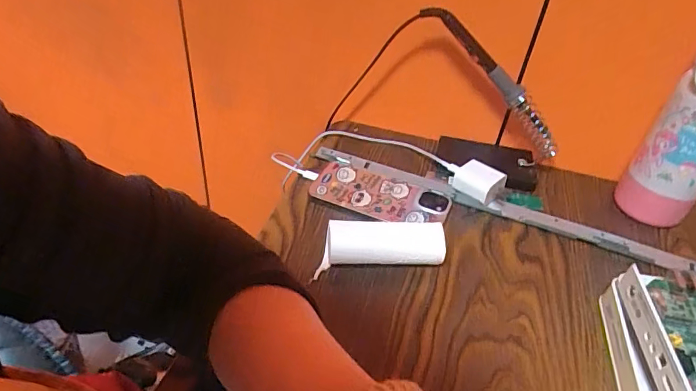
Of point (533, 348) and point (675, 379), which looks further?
point (533, 348)

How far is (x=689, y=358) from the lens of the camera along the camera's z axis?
33.1cm

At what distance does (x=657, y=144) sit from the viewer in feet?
1.448

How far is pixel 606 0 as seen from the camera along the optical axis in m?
0.542

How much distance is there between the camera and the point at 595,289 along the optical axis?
42.3 cm

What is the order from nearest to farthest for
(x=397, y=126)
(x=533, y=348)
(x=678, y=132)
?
1. (x=533, y=348)
2. (x=678, y=132)
3. (x=397, y=126)

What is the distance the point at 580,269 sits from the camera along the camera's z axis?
0.441 meters

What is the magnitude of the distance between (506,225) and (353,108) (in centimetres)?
22.6

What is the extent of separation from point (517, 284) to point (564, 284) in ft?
0.157

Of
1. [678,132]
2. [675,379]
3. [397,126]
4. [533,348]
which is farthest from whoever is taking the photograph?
[397,126]

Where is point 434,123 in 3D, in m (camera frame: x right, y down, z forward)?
(0.119, -0.099, 0.634)

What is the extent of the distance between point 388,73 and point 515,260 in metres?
0.247

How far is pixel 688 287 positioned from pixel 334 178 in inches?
13.09

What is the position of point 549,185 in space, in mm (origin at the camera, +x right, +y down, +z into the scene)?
(229, -11, 526)

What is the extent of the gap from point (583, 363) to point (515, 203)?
17.5cm

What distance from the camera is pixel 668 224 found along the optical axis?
484mm

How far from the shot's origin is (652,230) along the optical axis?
48.5 cm

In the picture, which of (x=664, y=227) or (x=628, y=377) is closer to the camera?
(x=628, y=377)

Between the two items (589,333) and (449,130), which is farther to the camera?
(449,130)

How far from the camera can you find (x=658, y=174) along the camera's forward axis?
1.478 feet

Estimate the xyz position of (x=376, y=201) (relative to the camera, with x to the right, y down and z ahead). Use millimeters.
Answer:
(30, 6, 480)

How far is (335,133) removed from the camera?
57.8 centimetres

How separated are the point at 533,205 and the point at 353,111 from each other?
236 millimetres
